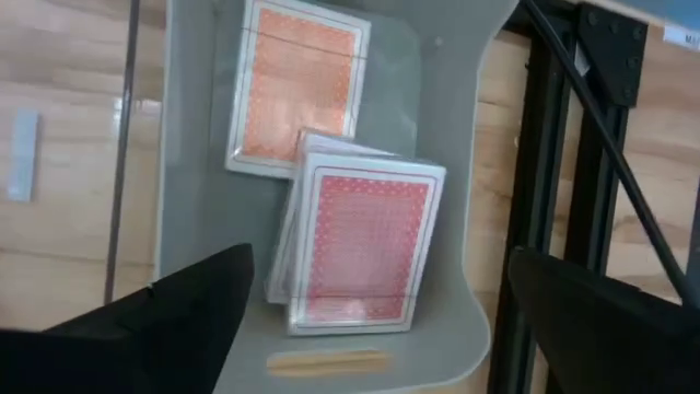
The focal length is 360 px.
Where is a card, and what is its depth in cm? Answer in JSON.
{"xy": [304, 42], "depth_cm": 18.4}
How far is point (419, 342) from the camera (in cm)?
16.5
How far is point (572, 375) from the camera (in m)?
0.081
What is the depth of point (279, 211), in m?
0.201
